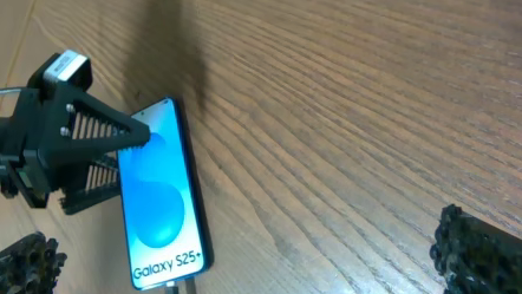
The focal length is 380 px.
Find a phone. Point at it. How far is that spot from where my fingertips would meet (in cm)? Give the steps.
Where the fingertips would meet: pixel (229, 254), depth ≈ 9.5 cm
Phone: pixel (167, 247), depth ≈ 31.0 cm
Forward = object depth - fingertip depth = 31.0 - 9.5 = 21.5 cm
Right of the fingertips ≈ -5.1 cm
Down from the fingertips ≈ 7.3 cm
Straight-line distance = sqrt(forward^2 + right^2 + down^2) = sqrt(21.5^2 + (-5.1)^2 + 7.3^2) = 23.3 cm
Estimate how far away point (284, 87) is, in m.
0.280
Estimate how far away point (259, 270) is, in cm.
26.7
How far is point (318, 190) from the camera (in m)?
0.247
